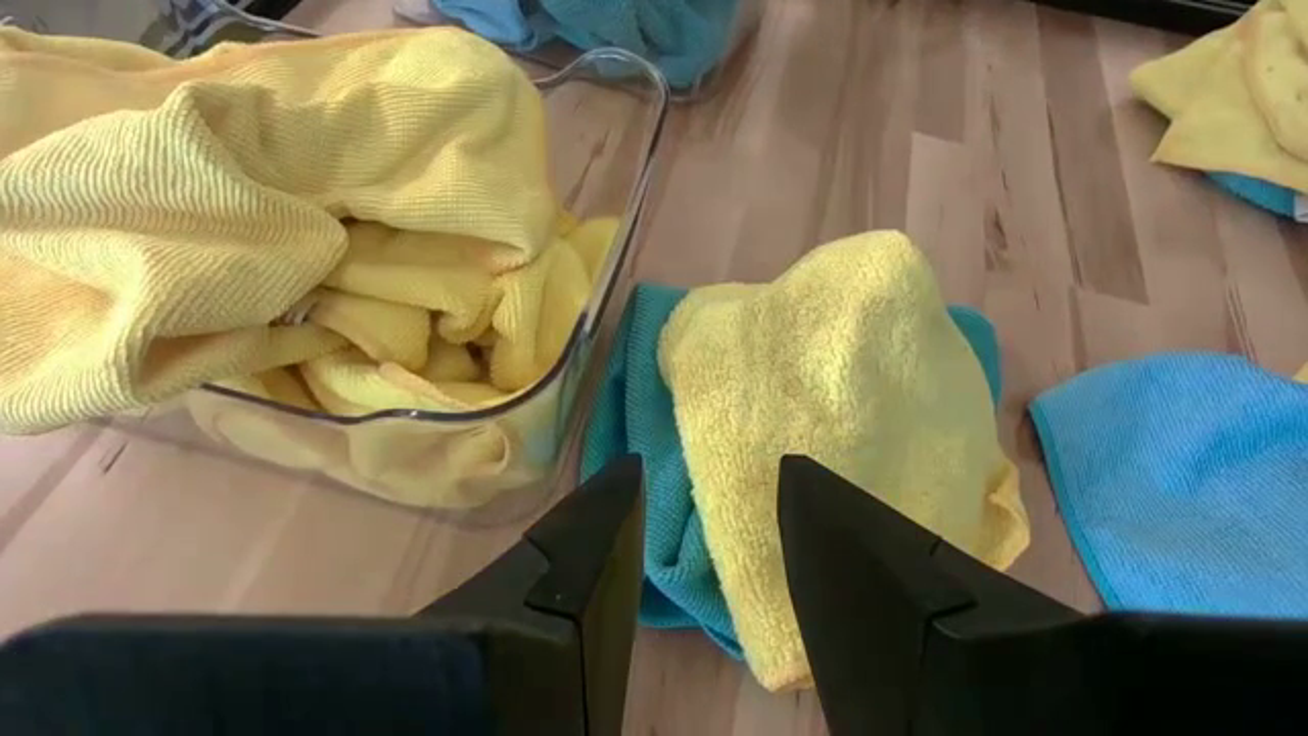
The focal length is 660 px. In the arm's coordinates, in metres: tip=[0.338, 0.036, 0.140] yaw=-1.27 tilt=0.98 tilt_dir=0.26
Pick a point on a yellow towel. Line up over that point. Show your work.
Yellow towel: pixel (820, 366)
Where the gripper would land: (661, 682)
Offset right in the image ≈ 0.051 m
Offset up in the image ≈ 0.090 m
Image right, in the arm's axes = (cos(yaw), sin(yaw)) = (cos(-1.27), sin(-1.27)) = (0.296, -0.955)
Image up, in the arm's axes = (-sin(yaw), cos(yaw)) = (0.955, 0.296)
Move = offset right × image right + offset up × image up = 0.051 × (0.296, -0.955) + 0.090 × (0.955, 0.296) = (0.101, -0.022) m
New position = tip + move = (0.338, 0.036) + (0.101, -0.022) = (0.439, 0.014) m
Distance to move = √(0.101² + (-0.022)²) = 0.103 m
Already lined up (within 0.02 m)? 0.103 ≥ 0.02, so no
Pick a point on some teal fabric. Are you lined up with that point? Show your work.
Teal fabric: pixel (634, 422)
Where the gripper would land: (661, 682)
Offset right in the image ≈ -0.013 m
Offset up in the image ≈ 0.084 m
Image right, in the arm's axes = (cos(yaw), sin(yaw)) = (cos(-1.27), sin(-1.27)) = (0.296, -0.955)
Image up, in the arm's axes = (-sin(yaw), cos(yaw)) = (0.955, 0.296)
Move = offset right × image right + offset up × image up = -0.013 × (0.296, -0.955) + 0.084 × (0.955, 0.296) = (0.076, 0.037) m
New position = tip + move = (0.338, 0.036) + (0.076, 0.037) = (0.414, 0.073) m
Distance to move = √(0.076² + 0.037²) = 0.085 m
Lined up (within 0.02 m)? 0.085 ≥ 0.02, so no
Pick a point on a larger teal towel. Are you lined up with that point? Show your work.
Larger teal towel: pixel (1174, 430)
Where the gripper would land: (661, 682)
Offset right in the image ≈ 0.217 m
Offset up in the image ≈ 0.097 m
Image right, in the arm's axes = (cos(yaw), sin(yaw)) = (cos(-1.27), sin(-1.27)) = (0.296, -0.955)
Image up, in the arm's axes = (-sin(yaw), cos(yaw)) = (0.955, 0.296)
Move = offset right × image right + offset up × image up = 0.217 × (0.296, -0.955) + 0.097 × (0.955, 0.296) = (0.157, -0.179) m
New position = tip + move = (0.338, 0.036) + (0.157, -0.179) = (0.495, -0.143) m
Distance to move = √(0.157² + (-0.179)²) = 0.238 m
Lined up (within 0.02 m)? 0.238 ≥ 0.02, so no
